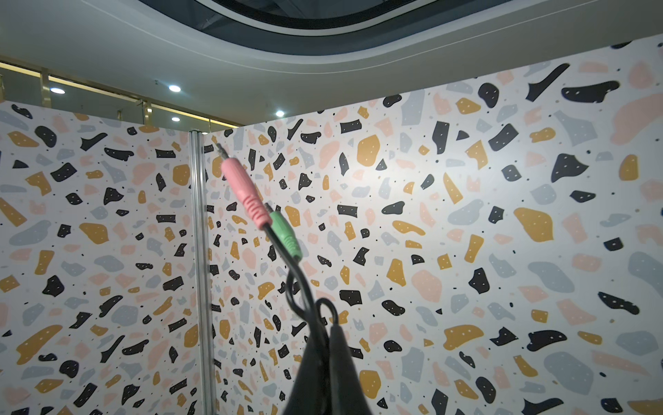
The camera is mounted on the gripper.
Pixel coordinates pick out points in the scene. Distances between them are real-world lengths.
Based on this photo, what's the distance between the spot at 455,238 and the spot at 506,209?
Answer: I'd say 9.4 cm.
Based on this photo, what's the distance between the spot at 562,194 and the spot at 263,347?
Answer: I'd say 77.4 cm.
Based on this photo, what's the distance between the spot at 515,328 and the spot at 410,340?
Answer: I'd say 18.8 cm.
